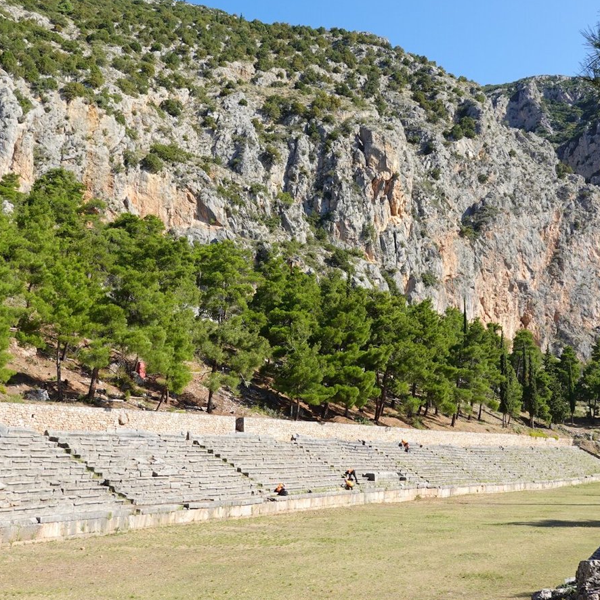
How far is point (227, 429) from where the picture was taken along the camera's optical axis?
2508 cm

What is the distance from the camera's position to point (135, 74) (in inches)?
3052

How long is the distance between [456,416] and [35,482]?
140 ft

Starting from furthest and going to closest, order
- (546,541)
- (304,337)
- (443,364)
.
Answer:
(443,364), (304,337), (546,541)

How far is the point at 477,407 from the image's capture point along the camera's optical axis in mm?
67004

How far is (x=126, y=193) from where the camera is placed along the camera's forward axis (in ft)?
206

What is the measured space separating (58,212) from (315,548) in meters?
40.4

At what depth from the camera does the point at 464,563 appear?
11479mm

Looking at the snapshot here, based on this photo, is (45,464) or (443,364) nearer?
(45,464)

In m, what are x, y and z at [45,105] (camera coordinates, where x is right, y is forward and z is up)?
(-24.81, 61.86, 18.87)

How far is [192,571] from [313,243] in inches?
2629

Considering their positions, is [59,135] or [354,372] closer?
[354,372]

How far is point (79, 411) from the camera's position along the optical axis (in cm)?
2007

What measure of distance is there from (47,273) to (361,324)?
816 inches

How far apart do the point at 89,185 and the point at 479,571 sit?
5816 cm

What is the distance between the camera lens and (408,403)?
46270mm

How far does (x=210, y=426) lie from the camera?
2425 centimetres

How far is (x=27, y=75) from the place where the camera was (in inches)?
2470

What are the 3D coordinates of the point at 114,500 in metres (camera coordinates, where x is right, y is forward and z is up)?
(-4.91, 16.13, -5.33)

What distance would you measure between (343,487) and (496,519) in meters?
6.77

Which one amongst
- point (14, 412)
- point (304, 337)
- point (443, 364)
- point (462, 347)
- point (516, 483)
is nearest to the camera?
point (14, 412)

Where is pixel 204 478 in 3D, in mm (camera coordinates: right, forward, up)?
(-3115, 19791, -5880)

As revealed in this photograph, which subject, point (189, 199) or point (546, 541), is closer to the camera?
point (546, 541)
